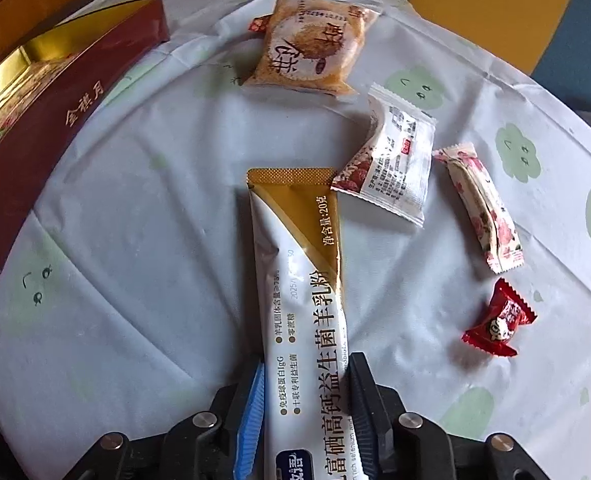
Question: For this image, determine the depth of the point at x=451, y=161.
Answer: 16.2 centimetres, roughly.

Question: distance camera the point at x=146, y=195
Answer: 15.4 centimetres or so.

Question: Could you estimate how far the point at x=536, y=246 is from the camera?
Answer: I'd say 15.0 centimetres.

